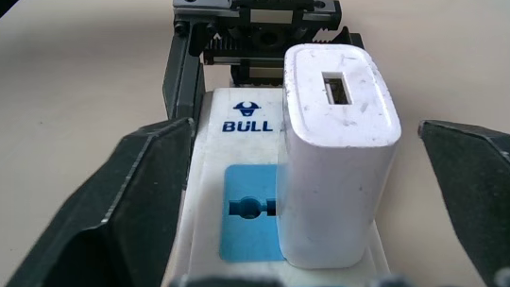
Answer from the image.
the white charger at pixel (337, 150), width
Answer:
About 2.4 cm across.
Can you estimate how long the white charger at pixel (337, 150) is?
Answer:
Probably 6.2 cm.
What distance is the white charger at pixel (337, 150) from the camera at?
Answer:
Looks like 8.1 cm.
